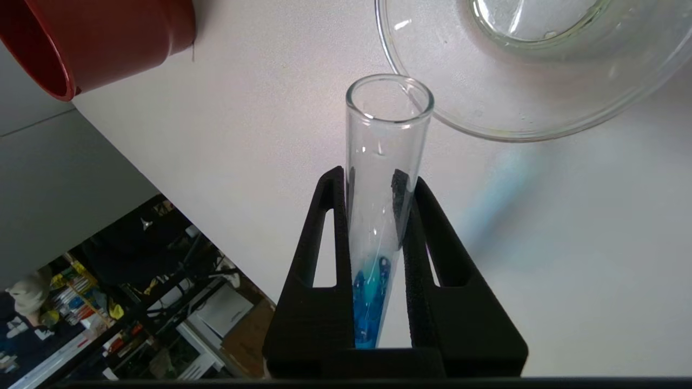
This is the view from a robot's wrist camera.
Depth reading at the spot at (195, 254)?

1.35 meters

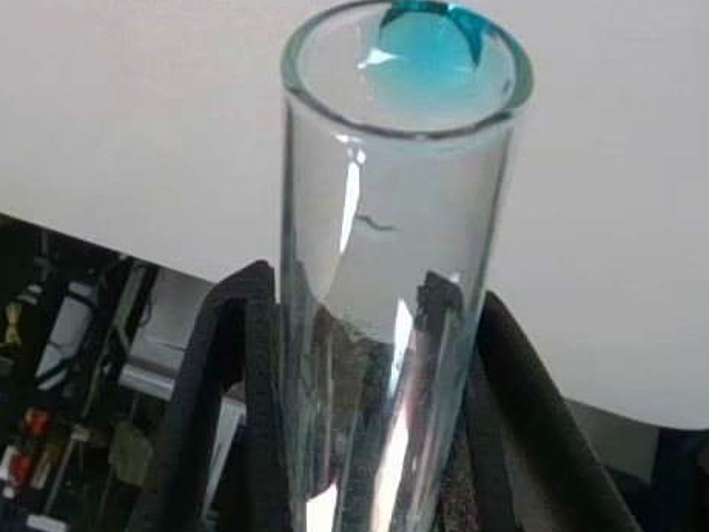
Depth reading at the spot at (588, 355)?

0.41 meters

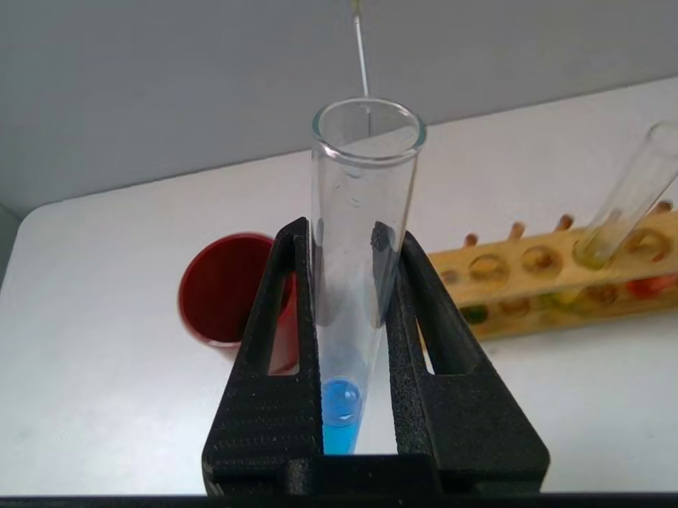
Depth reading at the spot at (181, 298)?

0.29 meters

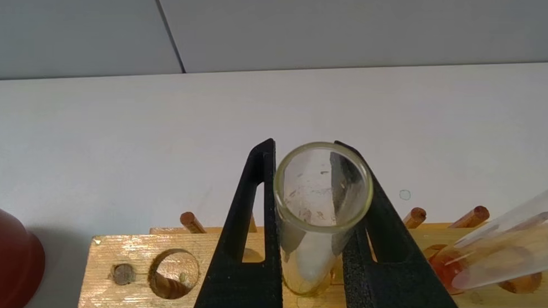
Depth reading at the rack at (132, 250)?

0.17 meters

